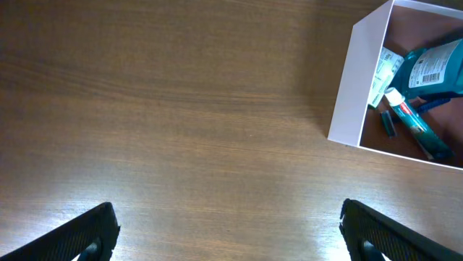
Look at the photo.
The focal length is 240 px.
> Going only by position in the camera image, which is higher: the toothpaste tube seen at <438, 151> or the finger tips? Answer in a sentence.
The toothpaste tube seen at <438, 151> is higher in the camera image.
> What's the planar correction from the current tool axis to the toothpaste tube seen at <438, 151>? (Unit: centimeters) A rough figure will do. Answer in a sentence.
To line the gripper up with the toothpaste tube seen at <438, 151> in its own frame, it should move 32 centimeters right and 12 centimeters down.
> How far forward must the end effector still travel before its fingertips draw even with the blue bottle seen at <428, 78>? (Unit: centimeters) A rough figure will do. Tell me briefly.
Approximately 24 centimeters.
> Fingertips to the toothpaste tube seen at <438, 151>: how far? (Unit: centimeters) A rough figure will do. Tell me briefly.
Around 42 centimeters to the toothpaste tube seen at <438, 151>.
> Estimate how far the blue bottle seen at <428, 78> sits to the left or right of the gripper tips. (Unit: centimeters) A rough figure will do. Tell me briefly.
26 centimeters right, roughly.
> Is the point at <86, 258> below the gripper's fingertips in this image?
Yes.
